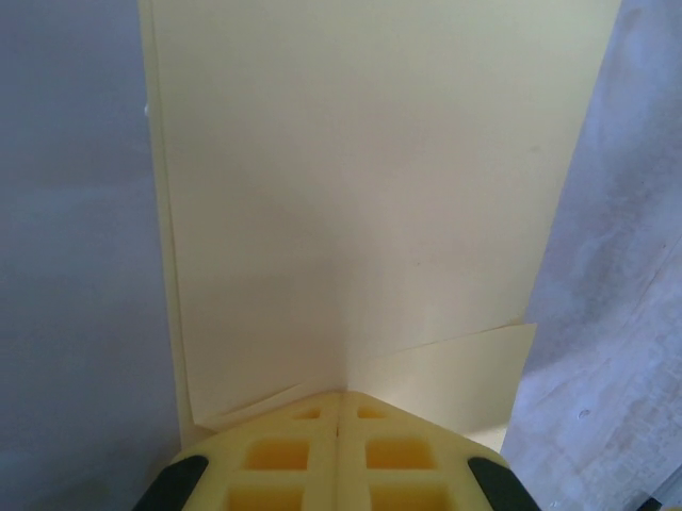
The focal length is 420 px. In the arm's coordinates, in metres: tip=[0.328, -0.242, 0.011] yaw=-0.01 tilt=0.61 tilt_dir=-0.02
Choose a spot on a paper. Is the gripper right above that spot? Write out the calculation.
Paper: pixel (360, 157)
Where the gripper would land: (337, 411)
Offset right in the image: about 0.005 m
Offset up in the image: about 0.056 m
Image right, in the arm's axes = (cos(yaw), sin(yaw)) = (cos(-0.01), sin(-0.01)) = (1.000, -0.010)
Image up, in the arm's axes = (-sin(yaw), cos(yaw)) = (0.010, 1.000)
Move = offset right * image right + offset up * image up = 0.005 * (1.000, -0.010) + 0.056 * (0.010, 1.000) = (0.006, 0.056) m
New position = tip + move = (0.328, -0.242) + (0.006, 0.056) = (0.334, -0.186) m
Distance to move = sqrt(0.006^2 + 0.056^2) = 0.056 m
Lined up (within 0.02 m)? 0.056 >= 0.02, so no
